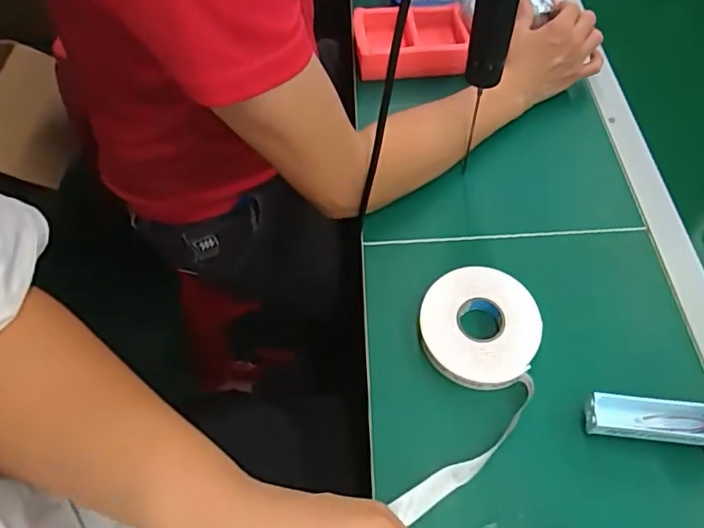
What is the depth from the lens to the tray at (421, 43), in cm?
71.9
